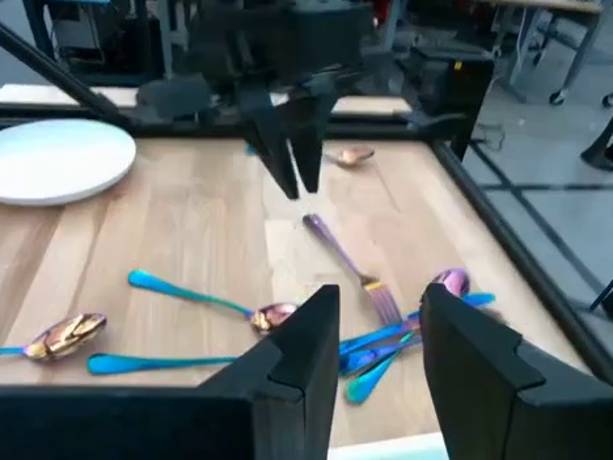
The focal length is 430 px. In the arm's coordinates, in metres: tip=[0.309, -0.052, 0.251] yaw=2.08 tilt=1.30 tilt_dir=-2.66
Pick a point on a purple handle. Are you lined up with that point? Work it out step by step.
Purple handle: pixel (313, 222)
Going straight down, the gripper lands: below the picture
Error right in the picture ≈ -0.026 m
Error up in the picture ≈ 0.362 m
Picture right, in the arm's axes = (cos(yaw), sin(yaw)) = (cos(2.08), sin(2.08)) = (-0.487, 0.873)
Picture up, in the arm's axes = (-sin(yaw), cos(yaw)) = (-0.873, -0.487)
Move = error right × picture right + error up × picture up = -0.026 × (-0.487, 0.873) + 0.362 × (-0.873, -0.487) = (-0.303, -0.199) m
New position = tip + move = (0.309, -0.052) + (-0.303, -0.199) = (0.006, -0.251) m
Length of the move = √((-0.303)² + (-0.199)²) = 0.363 m
Lined up (within 0.02 m)? 0.363 ≥ 0.02, so no
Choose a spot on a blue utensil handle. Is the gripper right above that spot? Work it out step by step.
Blue utensil handle: pixel (106, 363)
Going straight down, the gripper lands: below the picture
Error right in the picture ≈ -0.191 m
Error up in the picture ≈ 0.143 m
Picture right, in the arm's axes = (cos(yaw), sin(yaw)) = (cos(2.08), sin(2.08)) = (-0.487, 0.873)
Picture up, in the arm's axes = (-sin(yaw), cos(yaw)) = (-0.873, -0.487)
Move = error right × picture right + error up × picture up = -0.191 × (-0.487, 0.873) + 0.143 × (-0.873, -0.487) = (-0.032, -0.236) m
New position = tip + move = (0.309, -0.052) + (-0.032, -0.236) = (0.277, -0.288) m
Length of the move = √((-0.032)² + (-0.236)²) = 0.238 m
Lined up (within 0.02 m)? 0.238 ≥ 0.02, so no
